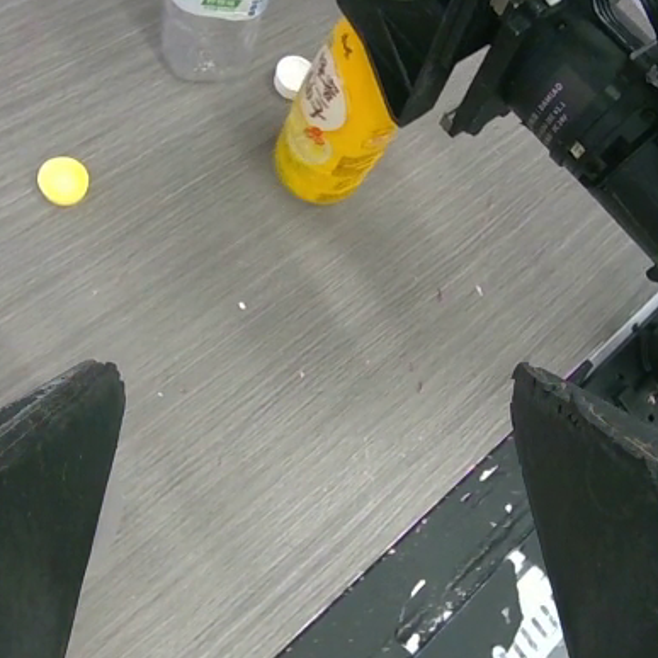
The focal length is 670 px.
If an outpainting tool extended the scene outward past the yellow-orange bottle near [339, 128], away from the yellow cap near [63, 175], which border would grow, right or left? right
If the white cap near [289, 65] is struck on the side facing toward the yellow cap near [63, 175], which way does it get knocked from the camera's view, right or left? right
